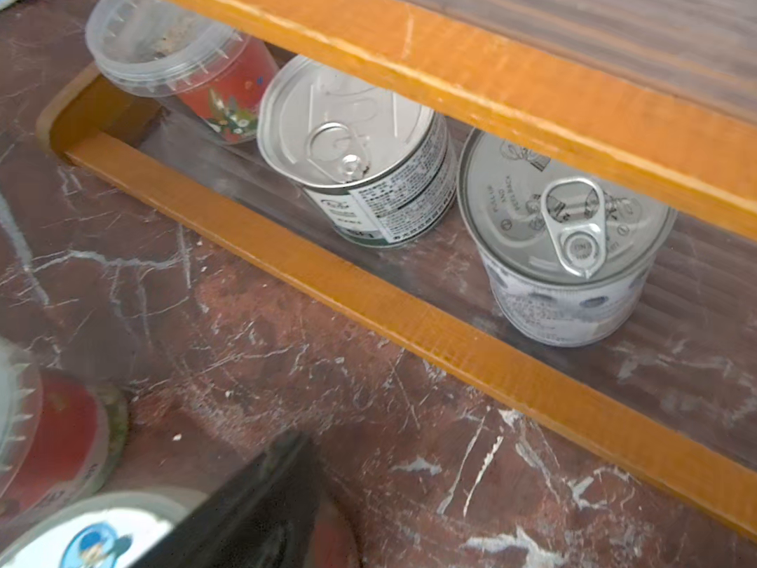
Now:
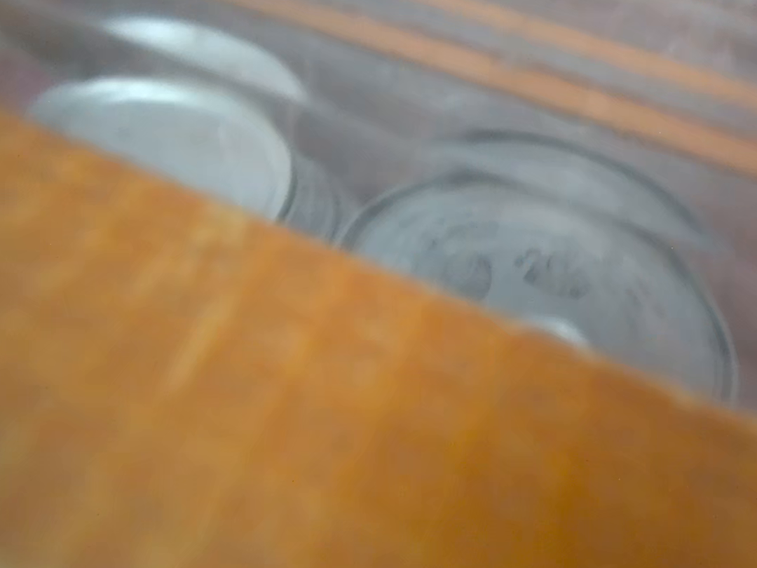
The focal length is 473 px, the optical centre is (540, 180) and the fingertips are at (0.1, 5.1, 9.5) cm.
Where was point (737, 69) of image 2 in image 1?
[735, 72]
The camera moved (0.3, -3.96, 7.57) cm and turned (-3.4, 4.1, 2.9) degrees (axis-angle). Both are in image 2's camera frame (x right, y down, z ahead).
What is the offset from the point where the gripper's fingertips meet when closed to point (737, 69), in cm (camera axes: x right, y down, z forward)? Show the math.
Match in image 1: (735, 72)
Lens distortion: small
Corrected for the turn = (735, 72) rotated by (3.4, -4.1, -2.9) degrees = (693, 36)
Shift in x = 693 − 737 = -44 px
Pixels from centre = 693 − 540 = 153 px
Depth = (focal length × move right − pixels from centre × move ahead) ÷ shift = (473 × 0.3 − 153 × 7.57) ÷ (-44) = (141.9 − 1158.21) ÷ (-44) = -1016.31 ÷ (-44) = 23.1 cm
Right of the camera ≈ 9.7 cm
Down from the camera ≈ -5.1 cm
Offset = (right, down, depth) − fingertips = (9.7, -5.1, 23.1) − (0.1, 5.1, 9.5) = (9.6, -10.2, 13.6) cm
Between the fingers? no
